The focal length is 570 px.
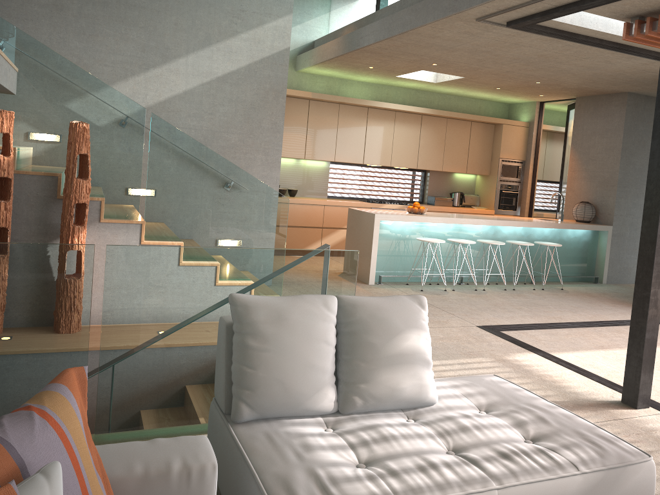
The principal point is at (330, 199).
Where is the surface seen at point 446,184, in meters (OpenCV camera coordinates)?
(2.19, -0.28, 10.68)

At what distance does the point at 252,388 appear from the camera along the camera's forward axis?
225cm

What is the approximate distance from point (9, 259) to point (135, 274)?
0.54 m

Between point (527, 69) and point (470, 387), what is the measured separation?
5.79 metres

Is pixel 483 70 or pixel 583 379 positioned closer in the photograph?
pixel 583 379

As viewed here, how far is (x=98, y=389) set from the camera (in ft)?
8.96

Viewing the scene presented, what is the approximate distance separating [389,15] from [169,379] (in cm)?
490

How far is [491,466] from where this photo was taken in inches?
80.9

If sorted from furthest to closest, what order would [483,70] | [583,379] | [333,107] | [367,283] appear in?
1. [333,107]
2. [483,70]
3. [367,283]
4. [583,379]

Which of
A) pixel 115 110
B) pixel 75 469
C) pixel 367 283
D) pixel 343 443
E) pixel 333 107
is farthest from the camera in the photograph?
pixel 333 107

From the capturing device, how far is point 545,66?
7.31 meters

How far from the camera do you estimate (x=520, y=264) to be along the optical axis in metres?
8.32

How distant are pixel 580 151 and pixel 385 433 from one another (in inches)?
329

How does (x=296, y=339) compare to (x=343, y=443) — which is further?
(x=296, y=339)

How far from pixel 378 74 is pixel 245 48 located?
3.14 m

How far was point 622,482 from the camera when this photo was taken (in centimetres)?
217

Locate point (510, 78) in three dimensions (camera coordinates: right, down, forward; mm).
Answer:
(2643, -1774, 8326)

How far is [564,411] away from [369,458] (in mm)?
1091

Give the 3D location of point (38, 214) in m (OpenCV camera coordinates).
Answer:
(-2.25, 0.12, 4.39)

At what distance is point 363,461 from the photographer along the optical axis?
2070 millimetres

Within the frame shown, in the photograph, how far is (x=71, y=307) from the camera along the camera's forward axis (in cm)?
265

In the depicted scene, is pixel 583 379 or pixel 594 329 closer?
pixel 583 379

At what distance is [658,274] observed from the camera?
12.3 ft
